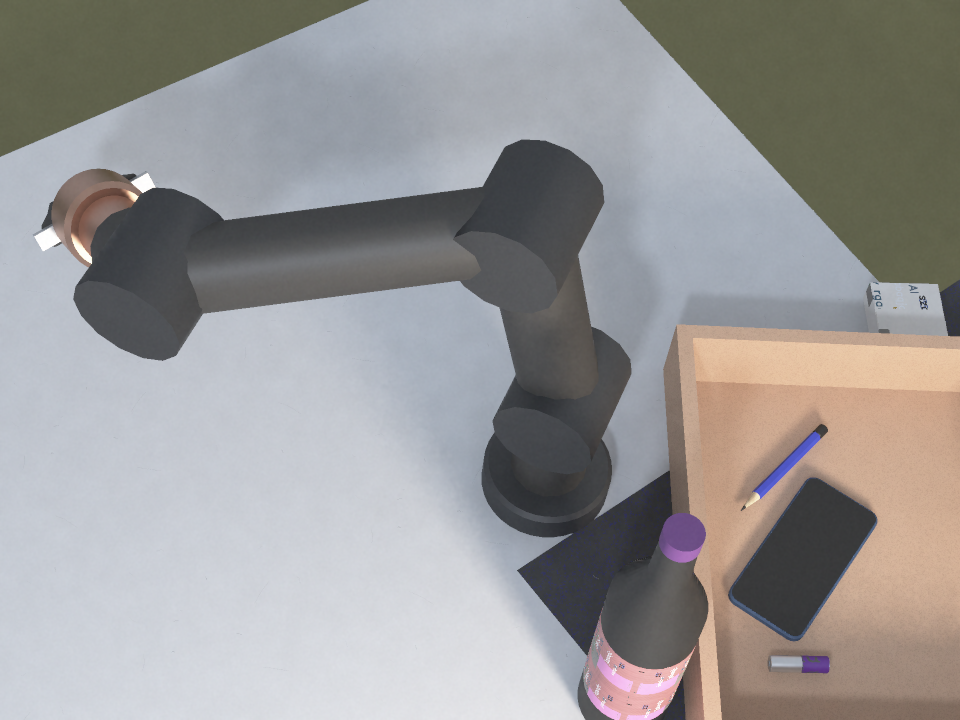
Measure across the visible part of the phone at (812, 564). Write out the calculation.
Physical span ≈ 7.3 cm
Endpoints: (768, 534), (838, 582)
Span in pixels = √((838 - 768)² + (582 - 534)²) = 85 px
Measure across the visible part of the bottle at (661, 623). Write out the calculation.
Physical span ≈ 7.4 cm
Endpoints: (603, 605), (699, 636)
Span in pixels = √((699 - 603)² + (636 - 605)²) = 101 px
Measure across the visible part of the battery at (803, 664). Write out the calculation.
Physical span ≈ 5.3 cm
Endpoints: (767, 664), (829, 664)
Span in pixels = 829 - 767 = 62 px
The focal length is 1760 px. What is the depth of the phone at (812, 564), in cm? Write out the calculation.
Depth = focal length × physical span / span in pixels = 1760 × 7.3 / 85 = 151.2 cm
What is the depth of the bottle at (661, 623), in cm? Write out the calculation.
Depth = focal length × physical span / span in pixels = 1760 × 7.4 / 101 = 129.0 cm
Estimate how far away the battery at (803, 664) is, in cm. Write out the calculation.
Depth = focal length × physical span / span in pixels = 1760 × 5.3 / 62 = 150.5 cm
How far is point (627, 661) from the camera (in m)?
1.320
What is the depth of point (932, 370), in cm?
162.1
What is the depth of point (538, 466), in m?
1.457
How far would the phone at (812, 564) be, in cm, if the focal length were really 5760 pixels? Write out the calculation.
Depth = focal length × physical span / span in pixels = 5760 × 7.3 / 85 = 494.7 cm
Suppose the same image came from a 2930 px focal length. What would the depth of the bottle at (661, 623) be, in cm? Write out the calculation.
Depth = focal length × physical span / span in pixels = 2930 × 7.4 / 101 = 214.7 cm
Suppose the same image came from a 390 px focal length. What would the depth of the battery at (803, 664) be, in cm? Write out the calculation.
Depth = focal length × physical span / span in pixels = 390 × 5.3 / 62 = 33.3 cm
